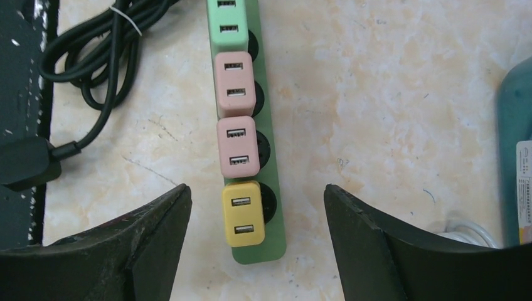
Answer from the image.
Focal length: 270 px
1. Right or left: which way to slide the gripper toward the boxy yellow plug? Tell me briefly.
Left!
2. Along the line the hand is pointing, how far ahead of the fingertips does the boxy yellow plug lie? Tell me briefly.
12 mm in the pointing direction.
